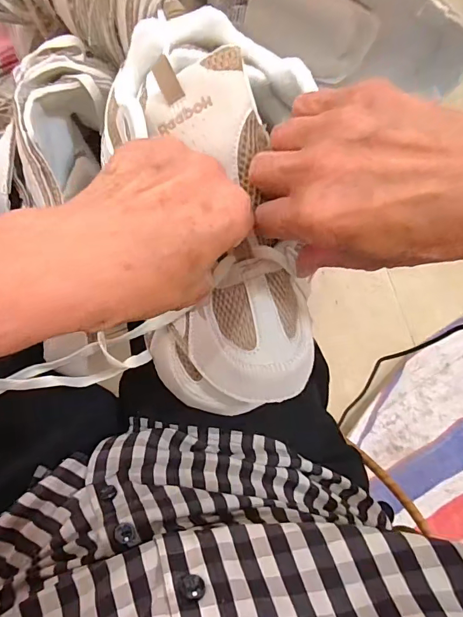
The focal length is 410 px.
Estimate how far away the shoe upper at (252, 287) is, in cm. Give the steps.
Edge pixels: (209, 8), (207, 412)
Real span ≈ 26.5 cm
Span in pixels = √((209 − 207)² + (412 − 8)²) = 404 px
Distance from the camera = focal length × real span / span in pixels = 410 × 26.5 / 404 = 26.9 cm
